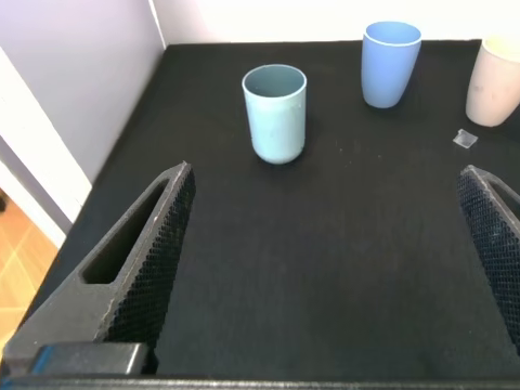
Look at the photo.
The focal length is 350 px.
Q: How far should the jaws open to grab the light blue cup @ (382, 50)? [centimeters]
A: I'd say 6.8 centimeters.
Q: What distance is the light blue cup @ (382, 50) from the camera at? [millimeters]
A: That's 442 millimeters.
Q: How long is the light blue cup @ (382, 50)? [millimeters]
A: It's 114 millimeters long.
